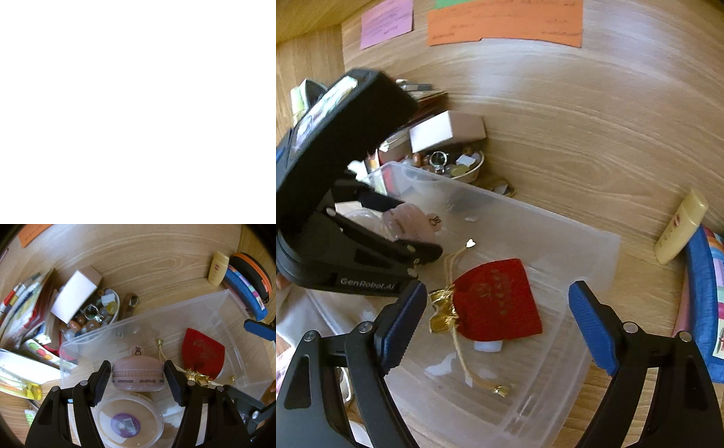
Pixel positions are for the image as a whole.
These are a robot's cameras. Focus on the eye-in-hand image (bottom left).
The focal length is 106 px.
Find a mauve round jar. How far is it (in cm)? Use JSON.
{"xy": [138, 377], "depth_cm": 8.9}
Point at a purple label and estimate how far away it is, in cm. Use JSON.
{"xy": [128, 418], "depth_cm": 7.4}
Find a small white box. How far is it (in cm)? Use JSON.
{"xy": [76, 298], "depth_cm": 10.6}
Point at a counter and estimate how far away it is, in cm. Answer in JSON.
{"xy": [146, 263], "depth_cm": 16.8}
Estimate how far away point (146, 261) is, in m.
0.164
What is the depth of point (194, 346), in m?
0.141
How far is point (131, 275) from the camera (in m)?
0.181
